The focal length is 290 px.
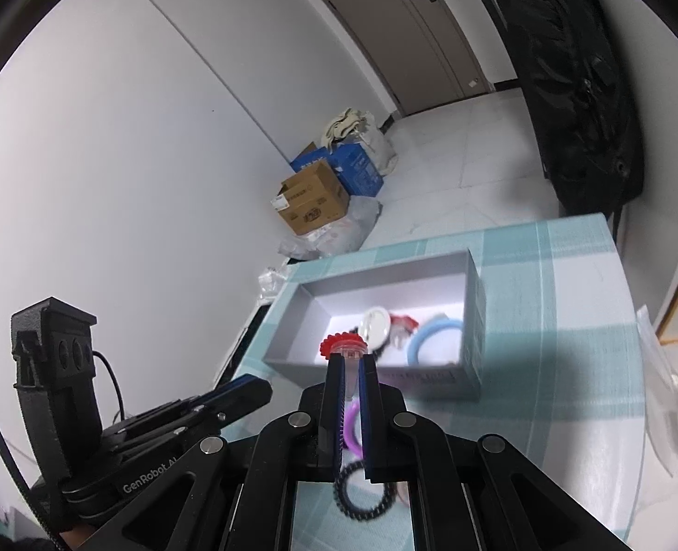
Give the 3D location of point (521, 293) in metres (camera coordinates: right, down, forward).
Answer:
(0.156, 0.014, 0.210)

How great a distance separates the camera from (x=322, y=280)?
0.289m

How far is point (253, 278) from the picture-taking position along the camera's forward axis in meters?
1.189

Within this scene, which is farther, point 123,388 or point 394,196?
point 394,196

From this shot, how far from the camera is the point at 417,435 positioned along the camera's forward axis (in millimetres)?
68

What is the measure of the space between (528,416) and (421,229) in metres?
0.971

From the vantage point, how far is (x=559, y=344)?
0.526ft

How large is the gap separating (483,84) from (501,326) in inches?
92.99

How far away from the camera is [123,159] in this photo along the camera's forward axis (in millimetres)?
760

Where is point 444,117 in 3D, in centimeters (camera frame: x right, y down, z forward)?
(74.4, -115.4, 175.1)

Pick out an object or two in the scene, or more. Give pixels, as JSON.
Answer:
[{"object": "red toothed cap", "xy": [340, 339]}]

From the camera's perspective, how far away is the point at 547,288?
19.5 centimetres

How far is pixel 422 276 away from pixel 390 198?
1.187 m

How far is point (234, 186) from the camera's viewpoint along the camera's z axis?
1.133 m

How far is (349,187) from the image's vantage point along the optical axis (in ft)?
4.310

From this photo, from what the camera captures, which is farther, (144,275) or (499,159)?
(499,159)

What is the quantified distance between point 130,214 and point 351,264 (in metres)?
0.886

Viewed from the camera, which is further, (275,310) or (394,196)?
(394,196)
